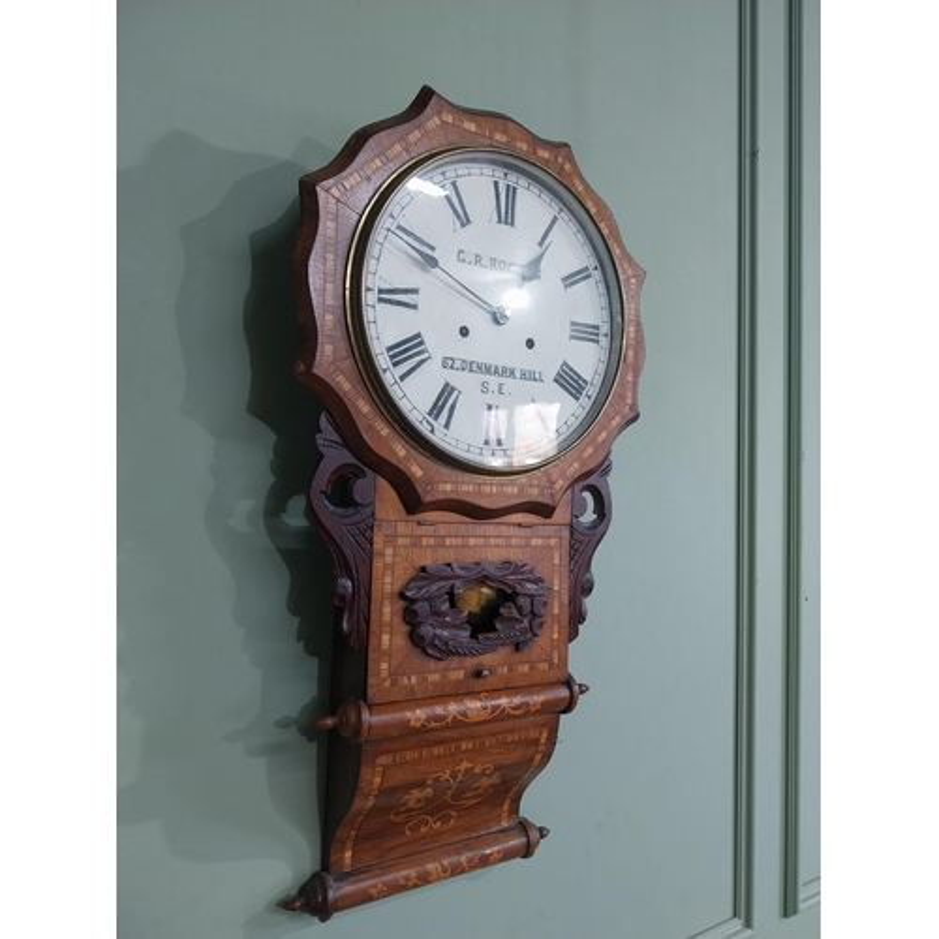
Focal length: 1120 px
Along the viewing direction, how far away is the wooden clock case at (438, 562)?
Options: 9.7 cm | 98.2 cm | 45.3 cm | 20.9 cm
98.2 cm
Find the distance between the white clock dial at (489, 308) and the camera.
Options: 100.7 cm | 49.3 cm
100.7 cm
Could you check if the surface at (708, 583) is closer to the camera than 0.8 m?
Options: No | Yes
No
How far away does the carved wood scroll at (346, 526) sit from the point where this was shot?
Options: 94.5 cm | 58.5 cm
94.5 cm
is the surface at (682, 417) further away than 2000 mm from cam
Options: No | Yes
No
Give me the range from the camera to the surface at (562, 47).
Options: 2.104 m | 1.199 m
1.199 m
